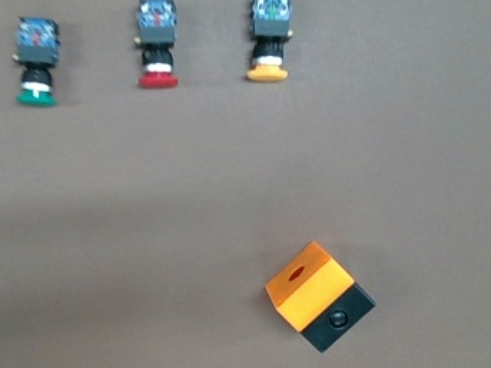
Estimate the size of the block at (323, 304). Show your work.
Actual size ≈ 9.1 cm
Edge pixels: (286, 265), (348, 330)
Apparent size = √((348 - 286)² + (330 - 265)²) = 90 px
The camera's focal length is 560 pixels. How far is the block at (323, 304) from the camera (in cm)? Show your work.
Depth = focal length × actual size / apparent size = 560 × 9.1 / 90 = 56.6 cm
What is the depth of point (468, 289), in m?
0.595
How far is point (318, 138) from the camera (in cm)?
56.1
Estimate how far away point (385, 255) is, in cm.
58.6
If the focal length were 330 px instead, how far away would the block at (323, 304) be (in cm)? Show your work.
Depth = focal length × actual size / apparent size = 330 × 9.1 / 90 = 33.4 cm
